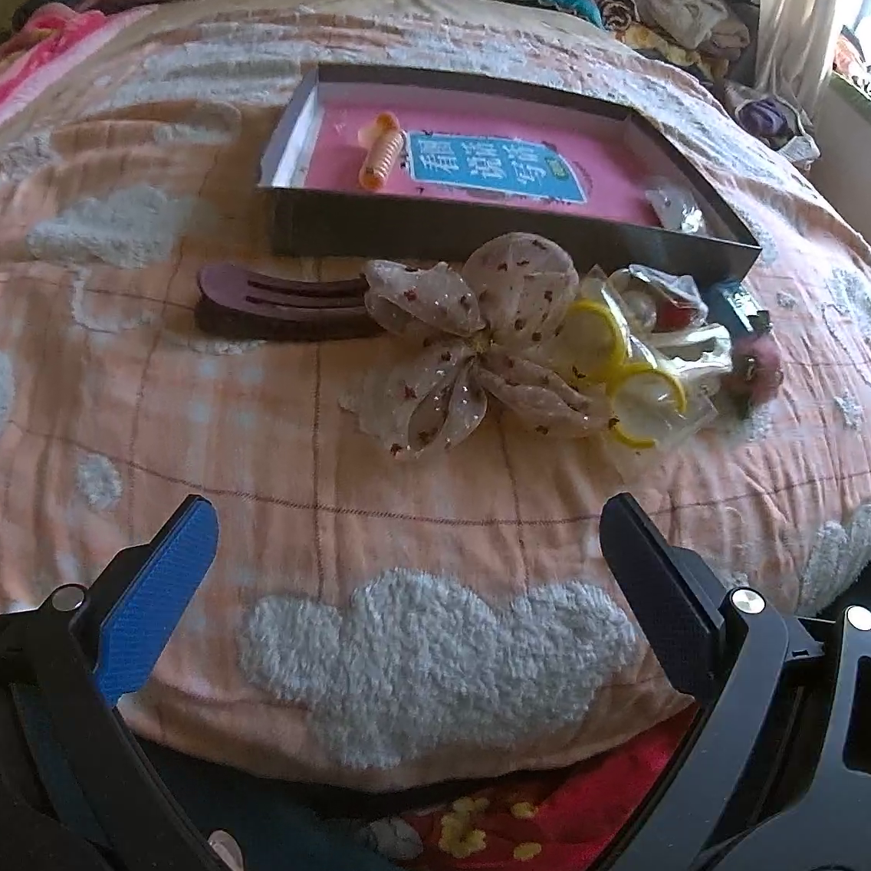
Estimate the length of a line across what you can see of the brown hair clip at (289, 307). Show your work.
Real size: about 2.9 cm
Endpoints: (287, 341), (291, 279)
Size in pixels = sqrt((291 - 287)^2 + (341 - 279)^2) = 62 px
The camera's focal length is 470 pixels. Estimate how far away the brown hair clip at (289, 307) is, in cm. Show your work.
Depth = focal length * real size / size in pixels = 470 * 2.9 / 62 = 22.0 cm
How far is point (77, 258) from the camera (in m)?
0.21
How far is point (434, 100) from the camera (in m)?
0.36
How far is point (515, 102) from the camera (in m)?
0.37
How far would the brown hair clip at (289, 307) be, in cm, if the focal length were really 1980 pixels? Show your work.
Depth = focal length * real size / size in pixels = 1980 * 2.9 / 62 = 92.6 cm
